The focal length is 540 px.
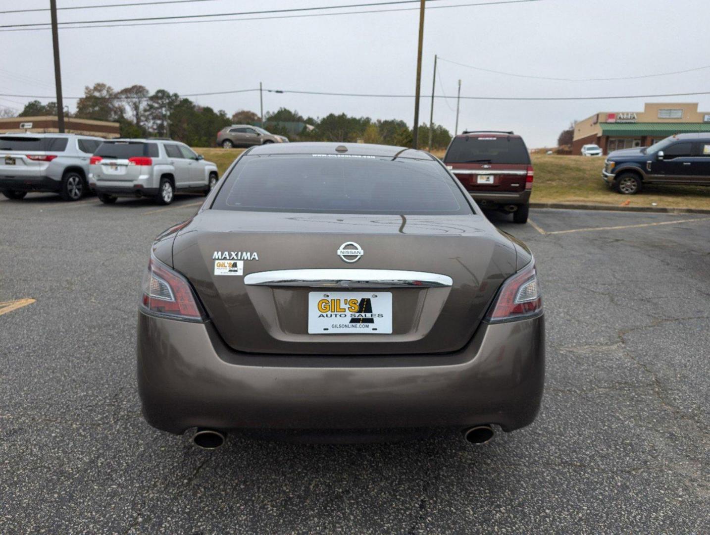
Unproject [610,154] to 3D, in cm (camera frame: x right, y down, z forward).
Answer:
(882, -389, 1877)

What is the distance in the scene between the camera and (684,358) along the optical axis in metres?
4.20

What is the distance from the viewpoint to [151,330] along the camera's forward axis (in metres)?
2.24

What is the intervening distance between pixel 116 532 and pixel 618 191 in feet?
63.0

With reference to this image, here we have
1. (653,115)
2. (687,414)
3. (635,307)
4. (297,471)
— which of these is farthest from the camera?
(653,115)

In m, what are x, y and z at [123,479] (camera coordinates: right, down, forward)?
(-1.08, 0.99, 2.54)

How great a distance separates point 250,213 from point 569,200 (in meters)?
16.0

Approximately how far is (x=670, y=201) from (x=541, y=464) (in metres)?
16.3

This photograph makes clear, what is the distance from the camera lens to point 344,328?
7.16 ft

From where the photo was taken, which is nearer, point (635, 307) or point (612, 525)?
point (612, 525)

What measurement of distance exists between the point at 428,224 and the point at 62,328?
359 centimetres

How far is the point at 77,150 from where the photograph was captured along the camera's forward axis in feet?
48.2

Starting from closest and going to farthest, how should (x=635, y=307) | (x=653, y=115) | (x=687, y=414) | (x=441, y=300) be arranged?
(x=441, y=300) < (x=687, y=414) < (x=635, y=307) < (x=653, y=115)

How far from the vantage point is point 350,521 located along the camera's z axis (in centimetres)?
229

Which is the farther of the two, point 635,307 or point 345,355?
point 635,307

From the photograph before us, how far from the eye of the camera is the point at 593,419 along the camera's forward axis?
3.22m

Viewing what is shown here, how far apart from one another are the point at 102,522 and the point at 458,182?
2.52m

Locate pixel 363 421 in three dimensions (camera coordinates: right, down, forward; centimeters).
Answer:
(3, 61, 215)

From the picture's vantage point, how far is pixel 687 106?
65.2 meters

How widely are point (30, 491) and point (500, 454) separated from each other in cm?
224

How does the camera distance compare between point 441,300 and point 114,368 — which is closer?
point 441,300

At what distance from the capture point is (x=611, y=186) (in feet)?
60.2

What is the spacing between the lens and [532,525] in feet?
7.46
